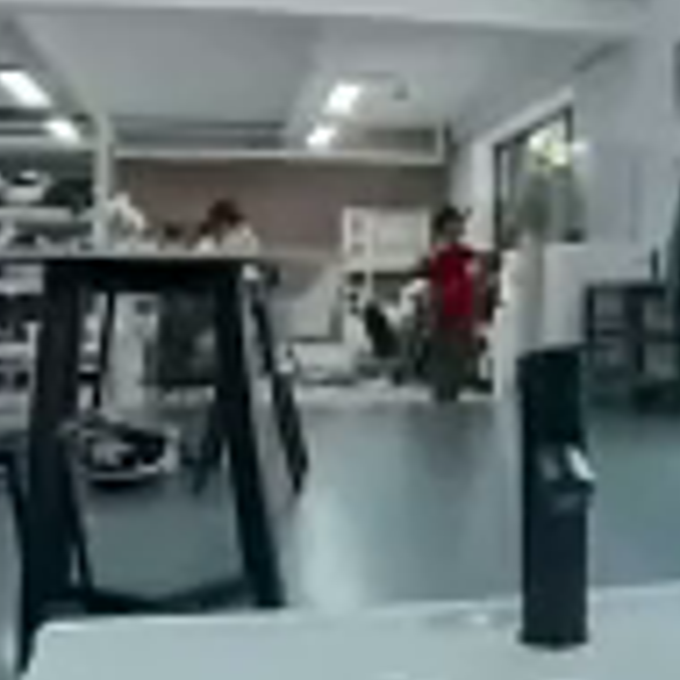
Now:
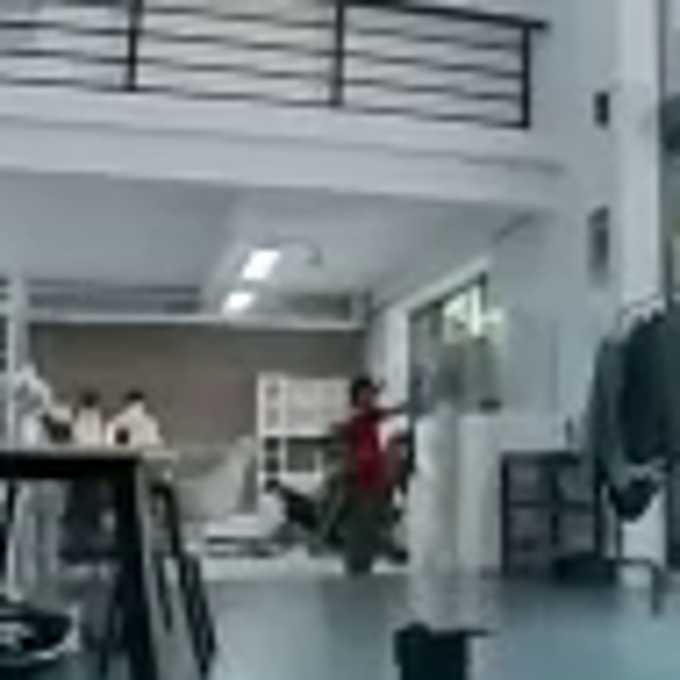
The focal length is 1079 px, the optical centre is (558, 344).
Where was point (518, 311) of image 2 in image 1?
[603, 142]
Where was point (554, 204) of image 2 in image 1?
[640, 33]
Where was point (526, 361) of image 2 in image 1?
[610, 192]
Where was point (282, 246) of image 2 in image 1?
[365, 80]
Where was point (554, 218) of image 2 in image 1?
[640, 47]
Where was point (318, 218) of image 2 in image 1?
[401, 49]
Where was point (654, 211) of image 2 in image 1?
out of view
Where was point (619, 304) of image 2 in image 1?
out of view
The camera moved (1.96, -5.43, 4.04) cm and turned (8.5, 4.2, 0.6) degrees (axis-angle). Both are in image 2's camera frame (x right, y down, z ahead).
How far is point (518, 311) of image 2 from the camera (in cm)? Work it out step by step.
In image 1: (603, 142)
Lens distortion: small
Corrected for the turn = (603, 142) rotated by (-8.5, -4.2, -0.6) degrees = (522, 304)
Parallax in y = 304 - 311 = -7 px, too small to triangulate
Estimated depth ≈ 704.7 cm
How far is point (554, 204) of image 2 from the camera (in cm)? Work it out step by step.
In image 1: (640, 33)
Lens distortion: too large to triangulate
Estimated depth ≈ 666.0 cm
